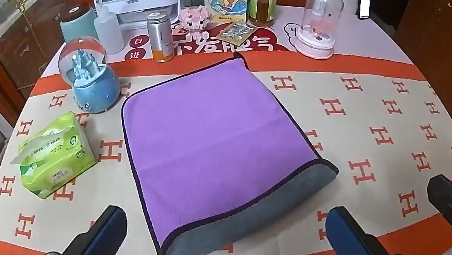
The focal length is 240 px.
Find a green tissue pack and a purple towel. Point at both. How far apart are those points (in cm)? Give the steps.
Green tissue pack: at (58, 153), depth ≈ 31.6 cm
Purple towel: at (221, 162), depth ≈ 37.7 cm
Offset across the image ≈ 26.2 cm
Depth offset = 37.7 - 31.6 = 6.1 cm
Total distance = √(offset across the image² + depth offset²) = √(26.2² + 6.1²) = 26.9 cm
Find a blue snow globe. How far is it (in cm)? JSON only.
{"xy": [82, 62], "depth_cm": 36.9}
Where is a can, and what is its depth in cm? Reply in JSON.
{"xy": [159, 24], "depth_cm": 45.3}
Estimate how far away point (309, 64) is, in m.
0.530
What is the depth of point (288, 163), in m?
0.375
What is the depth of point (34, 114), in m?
0.445
